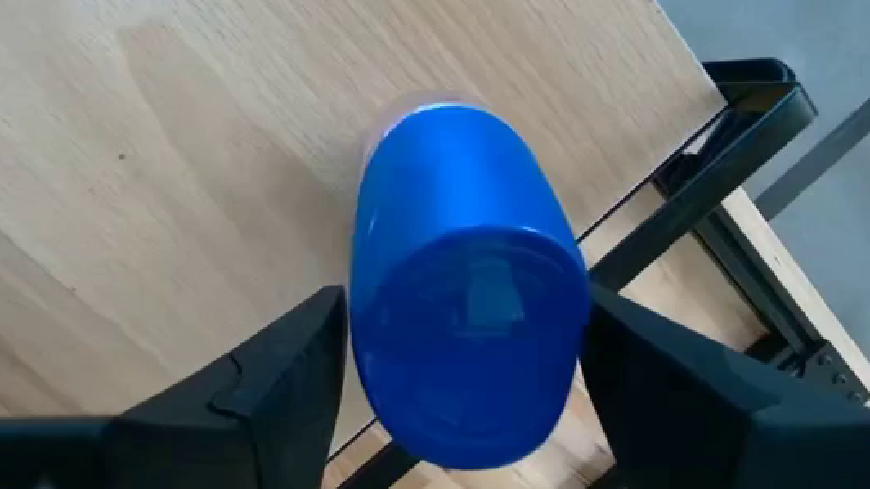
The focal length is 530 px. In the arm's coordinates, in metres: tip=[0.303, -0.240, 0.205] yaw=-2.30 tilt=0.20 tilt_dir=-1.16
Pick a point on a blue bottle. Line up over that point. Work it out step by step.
Blue bottle: pixel (466, 305)
Going straight down, the gripper lands at: (468, 305)
Error right in the image ~ -0.004 m
Error up in the image ~ 0.009 m
Image right, in the arm's axes = (cos(yaw), sin(yaw)) = (cos(-2.30), sin(-2.30)) = (-0.666, -0.746)
Image up, in the arm's axes = (-sin(yaw), cos(yaw)) = (0.746, -0.666)
Move = error right * image right + error up * image up = -0.004 * (-0.666, -0.746) + 0.009 * (0.746, -0.666) = (0.009, -0.003) m
Target = tip + move = (0.303, -0.240) + (0.009, -0.003) = (0.312, -0.243) m
Distance to move = sqrt(0.009**2 + (-0.003)**2) = 0.009 m
Lined up before moving (within 0.02 m)? 0.009 < 0.02, so yes
